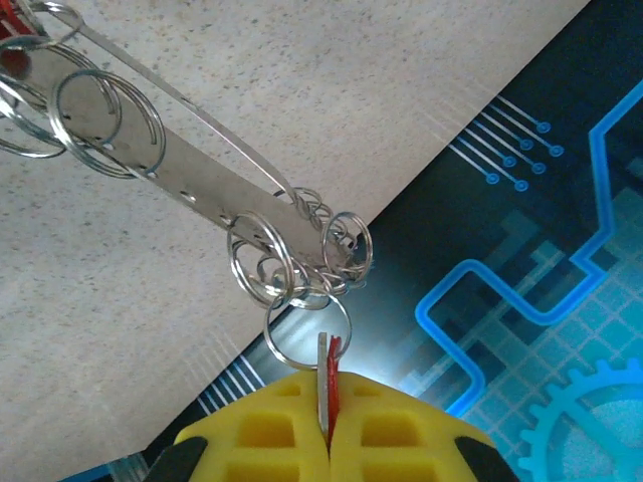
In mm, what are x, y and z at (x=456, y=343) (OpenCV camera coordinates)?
(198, 147, 582)

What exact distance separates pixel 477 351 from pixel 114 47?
56.2cm

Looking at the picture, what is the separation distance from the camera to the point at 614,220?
55.5 centimetres

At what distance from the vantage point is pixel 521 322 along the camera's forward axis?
562 mm

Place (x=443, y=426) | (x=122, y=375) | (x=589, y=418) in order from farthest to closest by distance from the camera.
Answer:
(x=589, y=418) > (x=122, y=375) > (x=443, y=426)

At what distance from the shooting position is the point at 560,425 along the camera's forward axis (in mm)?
521

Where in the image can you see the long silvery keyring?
(201,171)

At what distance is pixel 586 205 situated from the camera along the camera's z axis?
0.570 m

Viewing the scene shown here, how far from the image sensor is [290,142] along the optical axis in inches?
13.86

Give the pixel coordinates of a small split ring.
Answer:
(307,336)

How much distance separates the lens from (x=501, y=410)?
1.789ft

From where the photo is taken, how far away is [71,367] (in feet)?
1.197

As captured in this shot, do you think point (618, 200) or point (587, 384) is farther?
point (618, 200)

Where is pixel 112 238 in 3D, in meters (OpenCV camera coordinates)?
(-0.156, -0.005, 0.288)

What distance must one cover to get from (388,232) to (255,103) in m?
0.399

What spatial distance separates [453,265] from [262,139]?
1.303 ft

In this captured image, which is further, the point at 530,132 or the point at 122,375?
the point at 530,132

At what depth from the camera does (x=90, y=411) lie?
0.449m

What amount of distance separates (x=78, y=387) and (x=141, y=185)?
256 millimetres
